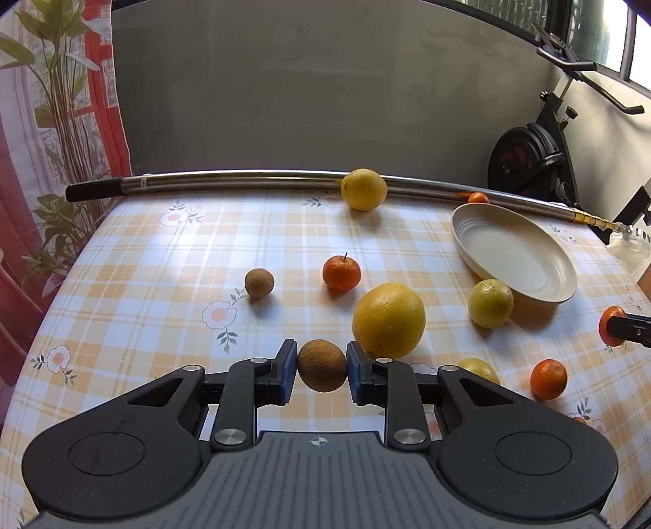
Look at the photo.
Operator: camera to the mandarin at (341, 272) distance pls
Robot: 272mm.
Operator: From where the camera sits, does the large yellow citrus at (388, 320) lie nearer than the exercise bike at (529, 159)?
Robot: Yep.
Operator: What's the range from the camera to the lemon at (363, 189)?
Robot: 363mm.
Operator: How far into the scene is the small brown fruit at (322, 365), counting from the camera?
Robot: 120mm.
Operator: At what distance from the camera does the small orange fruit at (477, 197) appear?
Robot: 410mm.
